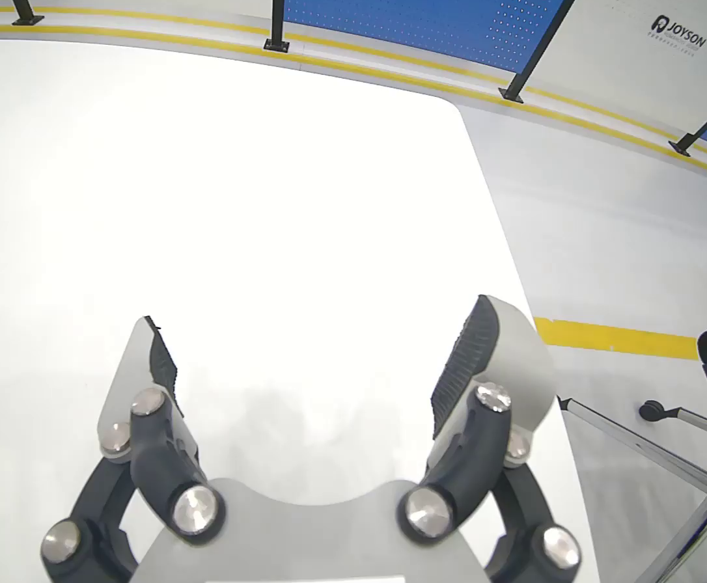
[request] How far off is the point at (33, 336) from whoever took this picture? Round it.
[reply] I'd say 17cm.
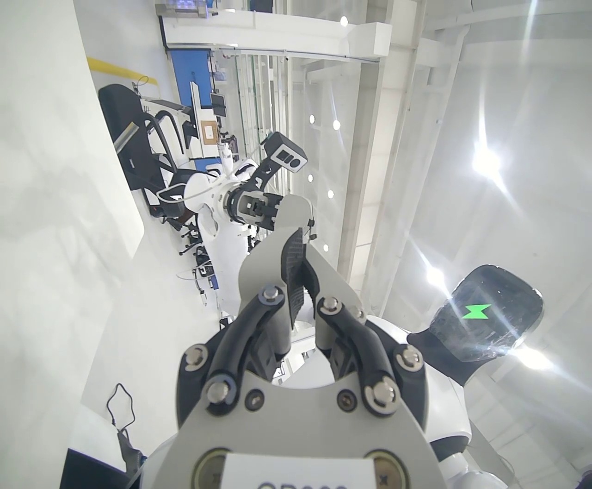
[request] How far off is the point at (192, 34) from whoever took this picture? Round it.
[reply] I'd say 381cm.
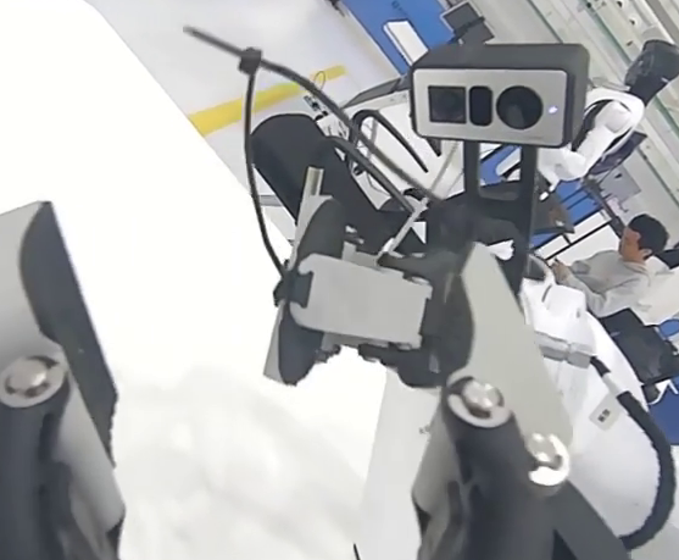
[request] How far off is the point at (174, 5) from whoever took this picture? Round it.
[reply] I'd say 272cm.
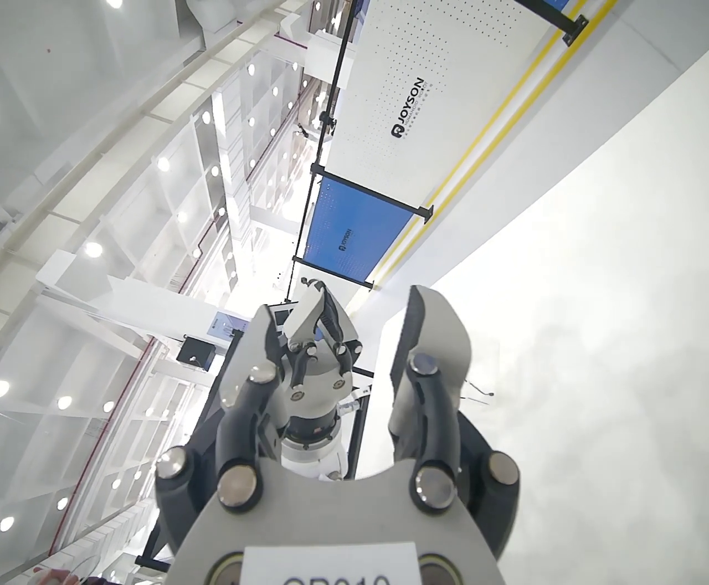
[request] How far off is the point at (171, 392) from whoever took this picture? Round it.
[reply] I'd say 552cm.
